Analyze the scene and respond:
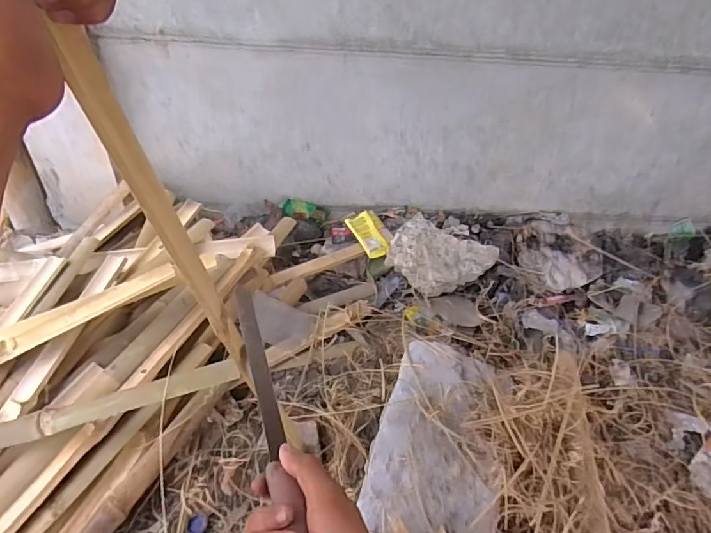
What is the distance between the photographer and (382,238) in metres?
1.150

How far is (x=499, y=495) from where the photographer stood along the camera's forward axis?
0.696m

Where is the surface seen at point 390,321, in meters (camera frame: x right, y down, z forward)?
(0.074, 0.118, 1.052)

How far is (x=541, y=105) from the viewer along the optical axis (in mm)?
1062

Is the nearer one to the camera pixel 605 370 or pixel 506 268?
pixel 605 370

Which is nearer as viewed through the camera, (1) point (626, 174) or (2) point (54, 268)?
(2) point (54, 268)

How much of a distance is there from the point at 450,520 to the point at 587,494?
21.1cm

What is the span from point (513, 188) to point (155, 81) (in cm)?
83.9

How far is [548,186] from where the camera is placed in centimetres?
120.1

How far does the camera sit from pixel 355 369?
0.941 metres

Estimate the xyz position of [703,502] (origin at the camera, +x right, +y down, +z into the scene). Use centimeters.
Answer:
(55.0, 37.4, 78.2)

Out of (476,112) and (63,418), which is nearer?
(63,418)

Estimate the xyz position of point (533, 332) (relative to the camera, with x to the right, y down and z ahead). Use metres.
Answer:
(0.372, 0.137, 1.031)

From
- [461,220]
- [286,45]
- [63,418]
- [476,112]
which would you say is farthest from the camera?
[461,220]

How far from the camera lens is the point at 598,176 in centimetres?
119.0

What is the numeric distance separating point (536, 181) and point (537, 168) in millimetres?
36

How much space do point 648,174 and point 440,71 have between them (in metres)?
0.582

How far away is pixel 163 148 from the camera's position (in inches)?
43.74

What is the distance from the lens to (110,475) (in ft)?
2.379

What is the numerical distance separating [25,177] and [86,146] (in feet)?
0.534

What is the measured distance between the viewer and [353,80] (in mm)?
1022

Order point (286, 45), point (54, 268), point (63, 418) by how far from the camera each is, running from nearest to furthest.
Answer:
point (63, 418), point (54, 268), point (286, 45)

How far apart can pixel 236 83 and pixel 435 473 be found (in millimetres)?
835
